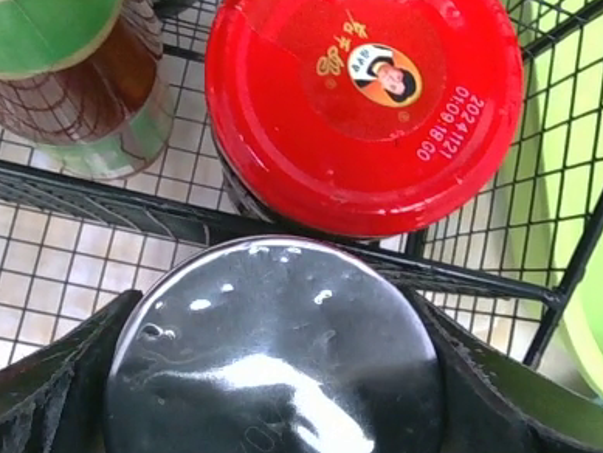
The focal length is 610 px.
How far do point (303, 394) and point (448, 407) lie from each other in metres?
0.025

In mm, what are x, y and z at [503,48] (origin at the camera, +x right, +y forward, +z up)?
(42, 126, 37)

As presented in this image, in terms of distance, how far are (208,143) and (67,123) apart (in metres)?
0.119

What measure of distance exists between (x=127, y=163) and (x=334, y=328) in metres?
0.127

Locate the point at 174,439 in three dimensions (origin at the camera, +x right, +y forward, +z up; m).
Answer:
(-0.020, 0.095, -0.033)

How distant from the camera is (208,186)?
26.9 cm

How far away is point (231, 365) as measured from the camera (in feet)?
0.318

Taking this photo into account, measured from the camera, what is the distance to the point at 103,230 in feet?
0.890

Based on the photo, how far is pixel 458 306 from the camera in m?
0.285

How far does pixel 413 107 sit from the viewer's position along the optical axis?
12.2 centimetres

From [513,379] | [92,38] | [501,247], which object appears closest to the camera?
[513,379]

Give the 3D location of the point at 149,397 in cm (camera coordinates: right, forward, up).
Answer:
(-2.4, 9.6, -2.7)

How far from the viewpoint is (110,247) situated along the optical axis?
0.891 feet

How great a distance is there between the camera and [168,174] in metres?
0.266

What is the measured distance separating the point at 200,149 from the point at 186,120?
0.56 inches

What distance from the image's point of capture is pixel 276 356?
97mm

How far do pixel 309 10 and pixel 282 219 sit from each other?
43mm

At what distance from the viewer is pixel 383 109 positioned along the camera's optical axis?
4.78 inches

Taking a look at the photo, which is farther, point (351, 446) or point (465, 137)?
point (465, 137)

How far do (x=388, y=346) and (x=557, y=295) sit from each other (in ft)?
0.209

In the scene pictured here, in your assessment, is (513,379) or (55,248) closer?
(513,379)

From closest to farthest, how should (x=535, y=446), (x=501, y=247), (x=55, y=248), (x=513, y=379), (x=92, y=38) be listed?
(x=535, y=446), (x=513, y=379), (x=92, y=38), (x=55, y=248), (x=501, y=247)

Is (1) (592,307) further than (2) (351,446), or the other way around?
(1) (592,307)
